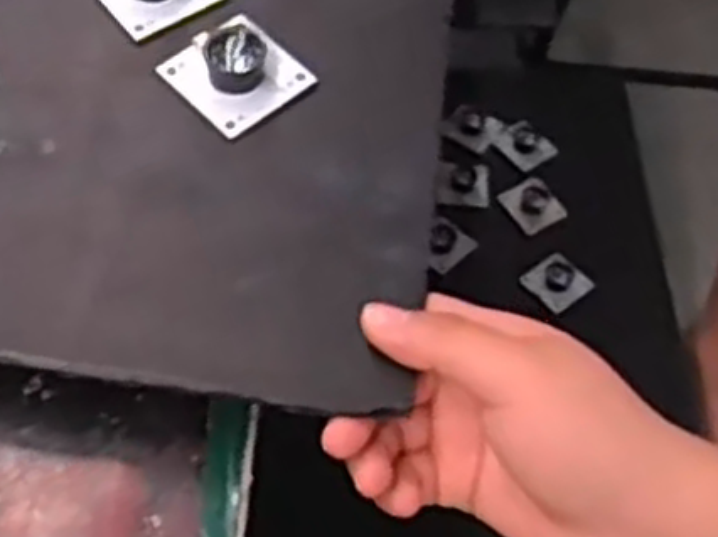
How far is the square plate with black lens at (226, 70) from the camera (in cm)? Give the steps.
Endpoints: (196, 36), (277, 113)
Actual size ≈ 4.1 cm
Size in the image = √((277 - 196)² + (113 - 36)²) = 112 px
Focal length ≈ 1180 px
Depth = focal length × actual size / size in the image = 1180 × 4.1 / 112 = 43.2 cm
